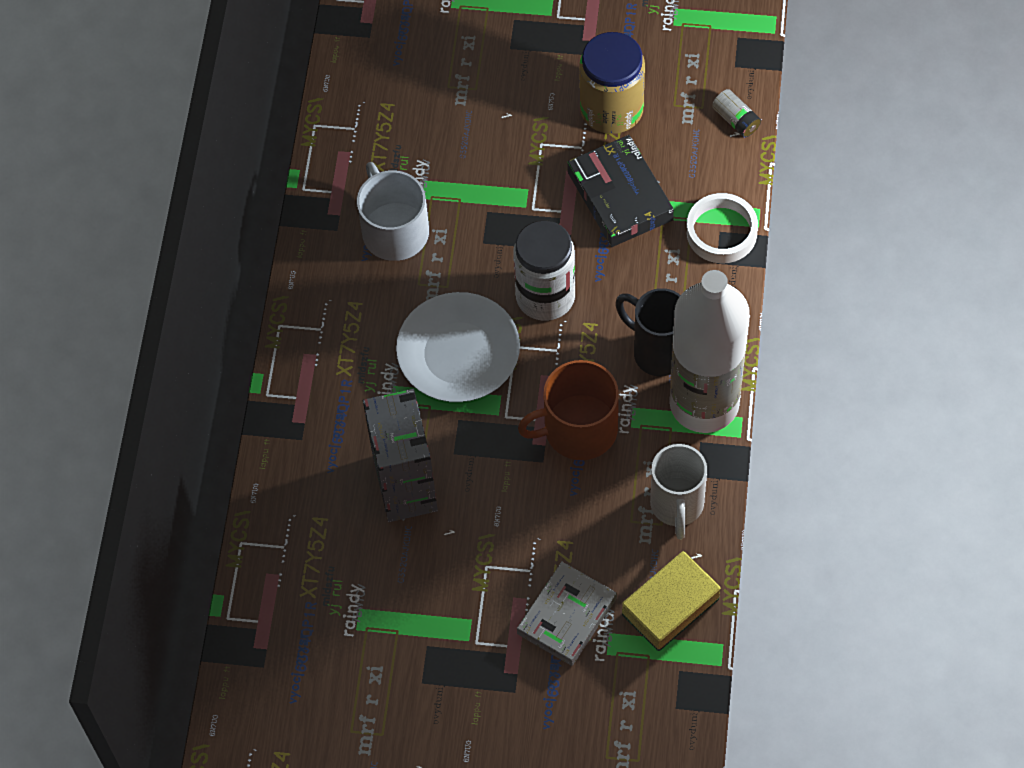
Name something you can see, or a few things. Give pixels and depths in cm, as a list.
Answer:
- mug [651,328]: 328.7 cm

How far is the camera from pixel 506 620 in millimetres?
3129

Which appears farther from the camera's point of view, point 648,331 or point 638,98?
point 638,98

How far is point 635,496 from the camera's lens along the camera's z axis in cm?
319.8

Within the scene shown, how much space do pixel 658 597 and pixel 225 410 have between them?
64.6cm

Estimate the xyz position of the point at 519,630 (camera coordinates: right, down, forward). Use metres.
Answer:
(0.009, 0.296, 3.103)

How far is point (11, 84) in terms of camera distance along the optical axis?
14.260ft

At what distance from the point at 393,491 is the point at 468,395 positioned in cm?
19.6

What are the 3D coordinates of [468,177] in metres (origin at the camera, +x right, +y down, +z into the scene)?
(-0.057, -0.273, 3.412)

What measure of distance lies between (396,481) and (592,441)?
0.841ft

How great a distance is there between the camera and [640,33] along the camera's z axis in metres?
3.507

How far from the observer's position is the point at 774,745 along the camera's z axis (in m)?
3.786

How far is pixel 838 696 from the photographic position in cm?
381.7

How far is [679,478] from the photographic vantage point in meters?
3.203

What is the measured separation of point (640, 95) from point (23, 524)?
49.08 inches

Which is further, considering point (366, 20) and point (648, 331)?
point (366, 20)

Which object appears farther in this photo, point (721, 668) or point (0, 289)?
point (0, 289)

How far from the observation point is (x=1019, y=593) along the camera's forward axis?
3.882m
